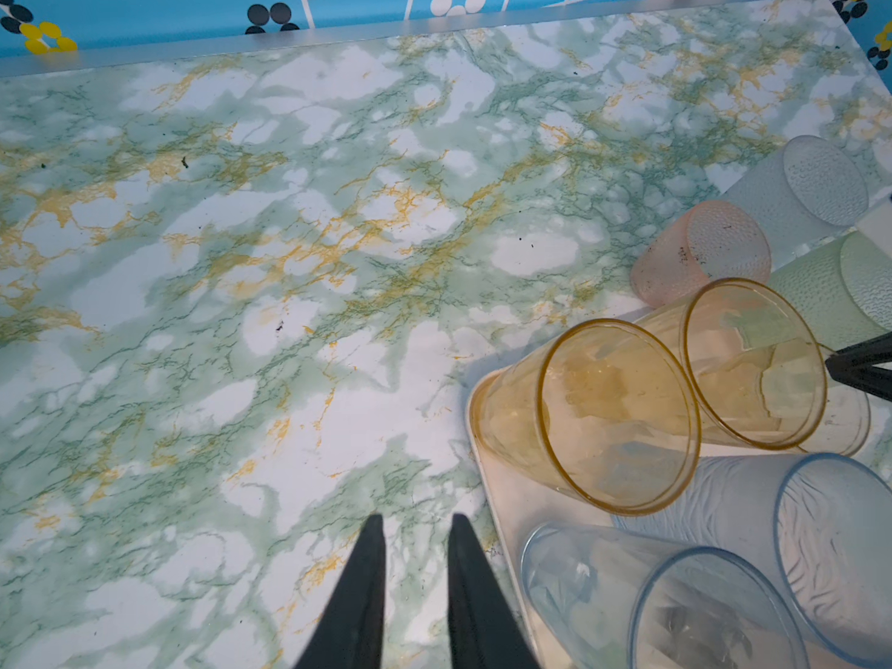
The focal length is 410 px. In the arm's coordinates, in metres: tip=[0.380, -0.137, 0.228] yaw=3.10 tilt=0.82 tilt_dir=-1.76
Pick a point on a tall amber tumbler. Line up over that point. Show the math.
Tall amber tumbler: pixel (762, 352)
Spot straight below the gripper: (364, 483)
Offset right in the picture ≈ 0.224 m
Offset up in the picture ≈ 0.068 m
Picture right, in the arm's axes = (cos(yaw), sin(yaw)) = (cos(3.10), sin(3.10)) = (-0.999, 0.042)
Picture up, in the arm's axes = (-sin(yaw), cos(yaw)) = (-0.042, -0.999)
Move = offset right × picture right + offset up × picture up = 0.224 × (-0.999, 0.042) + 0.068 × (-0.042, -0.999) = (-0.227, -0.059) m
Goal = tip + move = (0.380, -0.137) + (-0.227, -0.059) = (0.153, -0.196) m
Length of the move = √((-0.227)² + (-0.059)²) = 0.235 m
Lined up before moving (within 0.02 m)? 0.235 ≥ 0.02, so no
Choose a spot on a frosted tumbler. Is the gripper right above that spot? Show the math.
Frosted tumbler: pixel (803, 514)
Spot straight below the gripper: (364, 483)
Offset right in the picture ≈ 0.254 m
Offset up in the picture ≈ -0.016 m
Picture right, in the arm's axes = (cos(yaw), sin(yaw)) = (cos(3.10), sin(3.10)) = (-0.999, 0.042)
Picture up, in the arm's axes = (-sin(yaw), cos(yaw)) = (-0.042, -0.999)
Move = offset right × picture right + offset up × picture up = 0.254 × (-0.999, 0.042) + (-0.016) × (-0.042, -0.999) = (-0.253, 0.027) m
Goal = tip + move = (0.380, -0.137) + (-0.253, 0.027) = (0.127, -0.110) m
Length of the move = √((-0.253)² + 0.027²) = 0.254 m
Lined up (within 0.02 m)? 0.254 ≥ 0.02, so no
